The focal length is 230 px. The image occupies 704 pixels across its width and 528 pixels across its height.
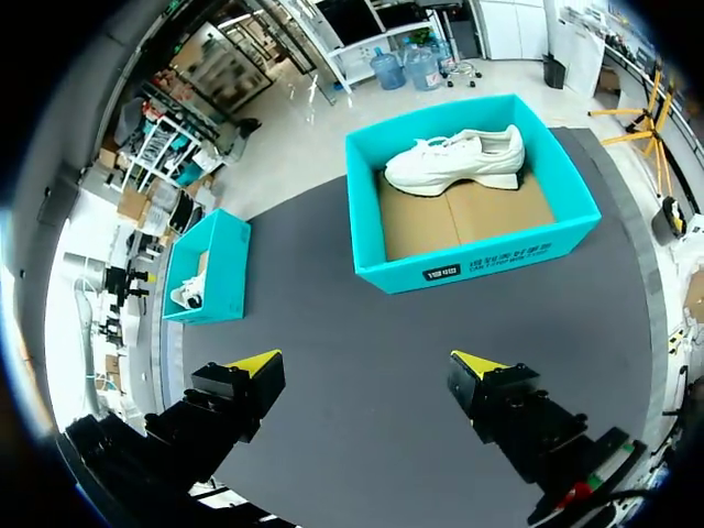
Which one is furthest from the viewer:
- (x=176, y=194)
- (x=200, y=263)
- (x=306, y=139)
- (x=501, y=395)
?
(x=306, y=139)

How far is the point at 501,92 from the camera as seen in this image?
130.6cm

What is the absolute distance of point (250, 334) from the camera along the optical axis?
549 mm

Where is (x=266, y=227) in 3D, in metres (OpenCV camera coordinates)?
(-0.300, -0.131, 0.637)

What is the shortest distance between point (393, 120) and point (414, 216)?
0.652ft

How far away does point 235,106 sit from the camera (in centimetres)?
329.2

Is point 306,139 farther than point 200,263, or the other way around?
point 306,139

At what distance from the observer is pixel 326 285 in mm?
495

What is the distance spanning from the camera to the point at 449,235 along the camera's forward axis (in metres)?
0.410

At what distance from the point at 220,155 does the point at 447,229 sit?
334.0 cm

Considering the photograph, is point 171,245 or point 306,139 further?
point 306,139

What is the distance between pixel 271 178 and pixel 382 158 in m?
1.982

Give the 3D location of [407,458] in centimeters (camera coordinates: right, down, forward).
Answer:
(7.5, 35.0, 32.3)

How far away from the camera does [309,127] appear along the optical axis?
2.084 metres

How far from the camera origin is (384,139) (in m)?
0.420

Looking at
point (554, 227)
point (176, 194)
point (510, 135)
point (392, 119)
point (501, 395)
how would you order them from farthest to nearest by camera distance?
point (176, 194)
point (392, 119)
point (510, 135)
point (554, 227)
point (501, 395)

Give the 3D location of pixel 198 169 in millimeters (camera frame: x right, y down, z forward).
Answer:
(-2727, -1632, 2737)

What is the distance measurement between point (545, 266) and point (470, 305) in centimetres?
16.2

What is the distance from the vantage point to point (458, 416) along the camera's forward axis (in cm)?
31.9

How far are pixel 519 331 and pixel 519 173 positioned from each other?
0.319 m

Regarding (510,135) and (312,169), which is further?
(312,169)

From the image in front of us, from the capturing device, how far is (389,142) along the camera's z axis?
429 millimetres

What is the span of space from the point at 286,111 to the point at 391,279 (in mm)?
3284
